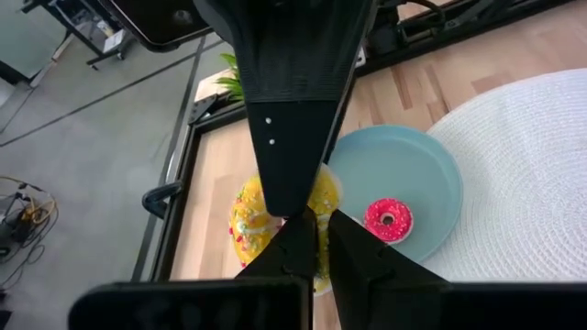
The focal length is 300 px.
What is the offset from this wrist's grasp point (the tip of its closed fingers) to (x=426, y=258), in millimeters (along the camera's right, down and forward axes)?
(116, 69, 178)

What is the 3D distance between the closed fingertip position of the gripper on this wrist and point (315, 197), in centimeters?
1.2

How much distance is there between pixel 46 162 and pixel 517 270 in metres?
3.686

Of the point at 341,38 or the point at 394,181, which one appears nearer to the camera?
the point at 341,38

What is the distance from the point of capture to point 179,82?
2.606m

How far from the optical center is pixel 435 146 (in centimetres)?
33.5

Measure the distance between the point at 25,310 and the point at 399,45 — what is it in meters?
2.559

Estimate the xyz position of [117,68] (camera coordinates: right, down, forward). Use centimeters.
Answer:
(-204.3, -114.6, 337.3)

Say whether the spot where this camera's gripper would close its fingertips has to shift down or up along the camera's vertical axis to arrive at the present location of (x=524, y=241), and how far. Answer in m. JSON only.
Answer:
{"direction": "down", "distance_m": 0.047}

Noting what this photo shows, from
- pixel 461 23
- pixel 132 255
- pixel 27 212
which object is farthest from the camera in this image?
pixel 27 212

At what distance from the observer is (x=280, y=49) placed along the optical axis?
0.087 m

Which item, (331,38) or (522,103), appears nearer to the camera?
(331,38)

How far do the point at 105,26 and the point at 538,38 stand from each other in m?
4.150

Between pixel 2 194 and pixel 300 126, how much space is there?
365.7 cm

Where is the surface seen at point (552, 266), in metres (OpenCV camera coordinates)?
(0.214, 0.082, 0.245)

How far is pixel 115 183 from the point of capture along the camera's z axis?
85.87 inches

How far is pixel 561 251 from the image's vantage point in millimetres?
248

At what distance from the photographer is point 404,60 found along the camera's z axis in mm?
442

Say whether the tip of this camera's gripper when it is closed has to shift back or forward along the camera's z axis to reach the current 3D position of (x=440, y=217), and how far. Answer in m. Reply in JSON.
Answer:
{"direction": "forward", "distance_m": 0.191}

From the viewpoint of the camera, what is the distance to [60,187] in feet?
8.125

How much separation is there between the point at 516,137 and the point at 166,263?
46.4 cm

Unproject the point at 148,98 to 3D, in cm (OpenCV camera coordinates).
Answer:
(-134.1, -63.2, 267.6)

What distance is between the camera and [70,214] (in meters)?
2.204

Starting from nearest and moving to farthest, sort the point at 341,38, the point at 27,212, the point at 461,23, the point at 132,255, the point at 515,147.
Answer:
the point at 341,38, the point at 515,147, the point at 461,23, the point at 132,255, the point at 27,212

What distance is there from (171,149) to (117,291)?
2.253 meters

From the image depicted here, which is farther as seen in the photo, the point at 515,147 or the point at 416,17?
the point at 416,17

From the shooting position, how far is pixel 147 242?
1.719 metres
